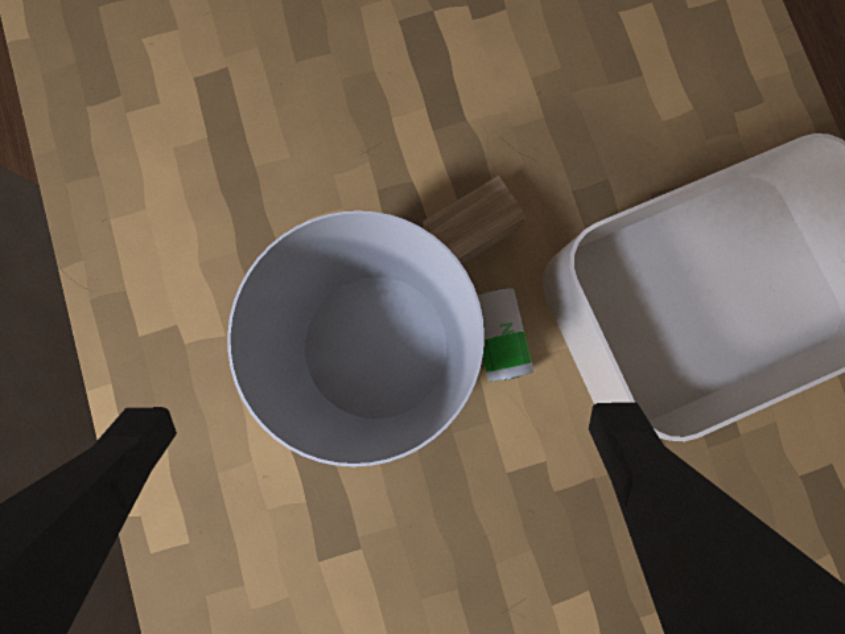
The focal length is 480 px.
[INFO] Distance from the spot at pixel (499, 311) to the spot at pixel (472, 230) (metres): 0.060
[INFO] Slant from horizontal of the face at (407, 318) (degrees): 0
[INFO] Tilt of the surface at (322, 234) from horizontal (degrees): 88
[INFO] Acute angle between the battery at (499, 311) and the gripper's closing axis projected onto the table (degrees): 78
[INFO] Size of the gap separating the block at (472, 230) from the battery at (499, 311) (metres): 0.027
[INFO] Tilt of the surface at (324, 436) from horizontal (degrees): 86
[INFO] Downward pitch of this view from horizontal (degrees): 83
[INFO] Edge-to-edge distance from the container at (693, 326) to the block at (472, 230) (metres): 0.034
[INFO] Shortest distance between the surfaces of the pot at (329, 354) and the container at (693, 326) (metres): 0.070
